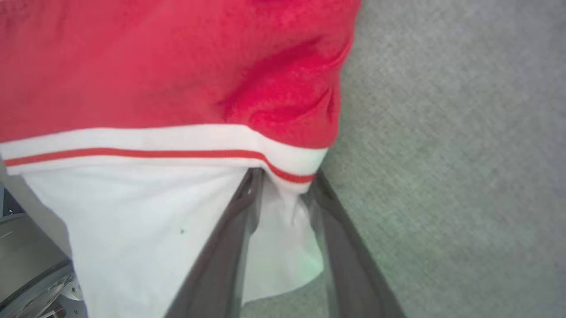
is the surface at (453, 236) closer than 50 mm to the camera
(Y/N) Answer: N
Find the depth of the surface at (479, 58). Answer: The camera is 74 mm from the surface at (479, 58).
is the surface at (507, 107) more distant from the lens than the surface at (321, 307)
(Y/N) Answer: N
